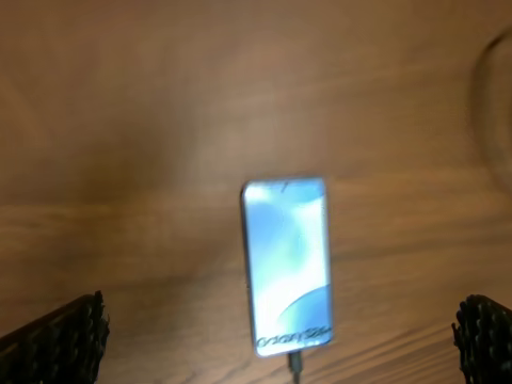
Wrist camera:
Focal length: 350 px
Query: How about the phone located at (x=284, y=203), does it exceed 40mm across?
Result: Yes
Query: What would a ruler say the phone located at (x=284, y=203) is, lengthwise?
Result: 159mm
Query: Give me the depth of the phone located at (x=284, y=203).
Result: 311mm
